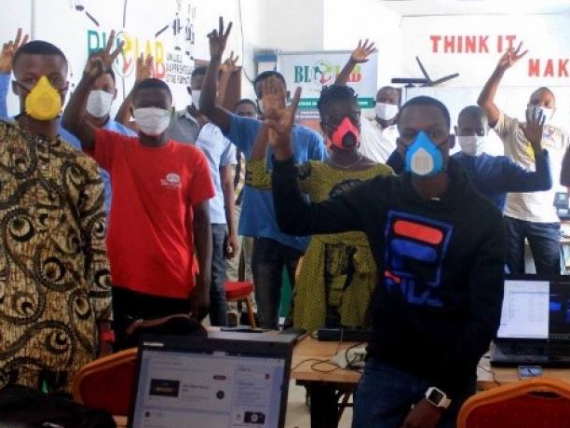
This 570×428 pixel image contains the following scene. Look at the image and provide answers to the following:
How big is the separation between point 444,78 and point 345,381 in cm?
908

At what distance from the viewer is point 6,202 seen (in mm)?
2853

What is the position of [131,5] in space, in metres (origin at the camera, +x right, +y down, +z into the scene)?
(-1.18, -1.61, 7.30)

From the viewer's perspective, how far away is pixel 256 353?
2289 millimetres

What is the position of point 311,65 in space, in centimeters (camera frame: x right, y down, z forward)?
(26, -148, 938)

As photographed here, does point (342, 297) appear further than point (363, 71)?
No

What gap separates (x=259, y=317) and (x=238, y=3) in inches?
195

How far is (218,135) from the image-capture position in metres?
6.85

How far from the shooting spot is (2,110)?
5367 millimetres

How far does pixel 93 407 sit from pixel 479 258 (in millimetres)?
1175

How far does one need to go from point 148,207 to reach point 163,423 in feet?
5.95

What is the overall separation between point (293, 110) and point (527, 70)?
952 centimetres

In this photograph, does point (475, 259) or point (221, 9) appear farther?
point (221, 9)

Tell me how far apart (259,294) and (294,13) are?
5.50m

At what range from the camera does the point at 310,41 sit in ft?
33.0

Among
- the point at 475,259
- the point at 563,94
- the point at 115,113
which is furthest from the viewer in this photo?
the point at 563,94

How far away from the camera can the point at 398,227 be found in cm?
292

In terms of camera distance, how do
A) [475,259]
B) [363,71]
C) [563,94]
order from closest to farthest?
[475,259] → [363,71] → [563,94]

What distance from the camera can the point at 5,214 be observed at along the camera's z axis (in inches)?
112

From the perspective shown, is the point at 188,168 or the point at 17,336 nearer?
the point at 17,336

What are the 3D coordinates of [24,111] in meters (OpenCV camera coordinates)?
(-0.83, -0.33, 3.08)

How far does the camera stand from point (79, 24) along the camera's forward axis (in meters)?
6.56

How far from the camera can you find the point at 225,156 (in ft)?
23.3
